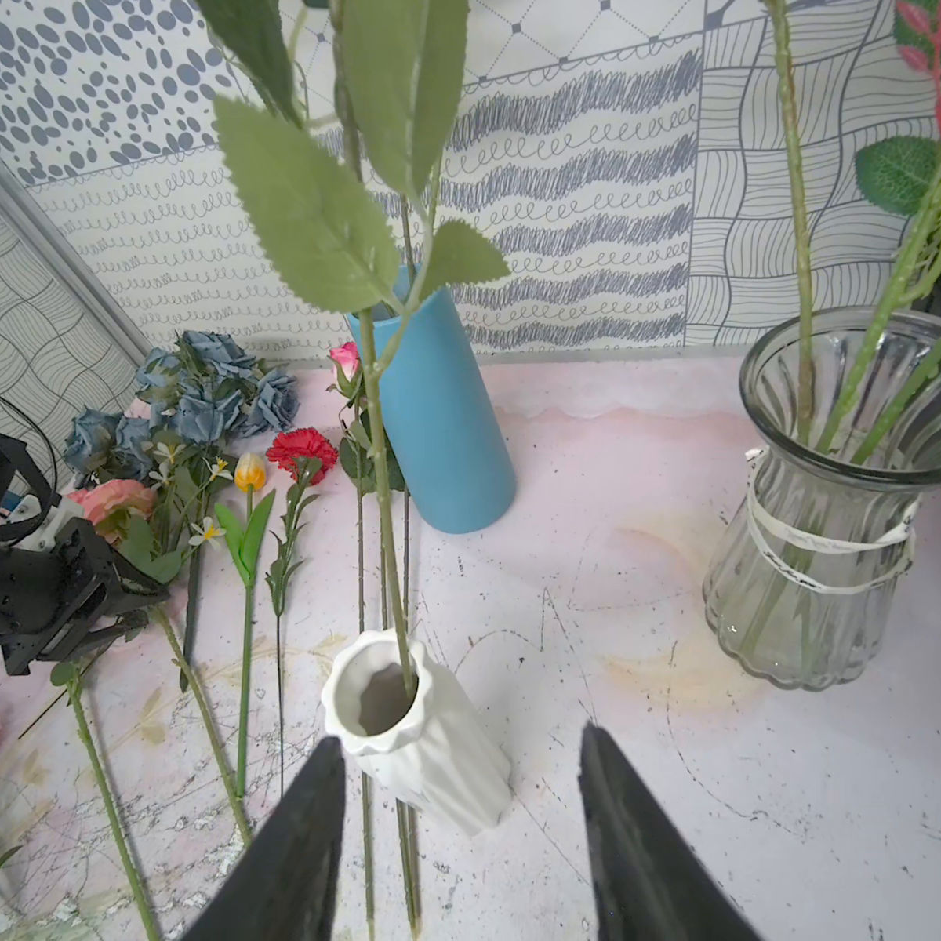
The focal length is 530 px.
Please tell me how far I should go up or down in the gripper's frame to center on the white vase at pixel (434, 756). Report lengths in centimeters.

down 13.3 cm

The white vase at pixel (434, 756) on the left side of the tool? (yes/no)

yes

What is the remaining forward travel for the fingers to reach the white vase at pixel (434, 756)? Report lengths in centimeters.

~9.7 cm

